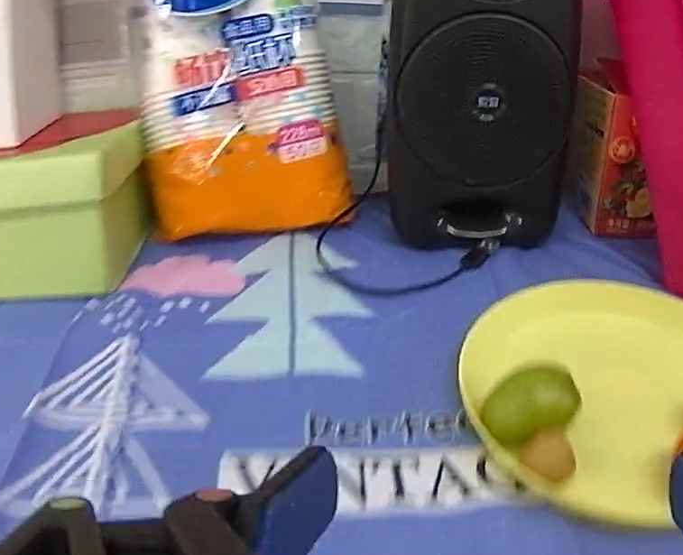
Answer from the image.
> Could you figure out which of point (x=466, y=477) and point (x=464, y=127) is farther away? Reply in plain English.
Between point (x=466, y=477) and point (x=464, y=127), the greater distance from the camera belongs to point (x=464, y=127).
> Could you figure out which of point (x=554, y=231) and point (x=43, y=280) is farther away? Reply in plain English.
Between point (x=554, y=231) and point (x=43, y=280), the greater distance from the camera belongs to point (x=554, y=231).
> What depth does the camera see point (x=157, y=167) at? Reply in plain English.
Measured from the camera, point (x=157, y=167) is 0.468 metres away.
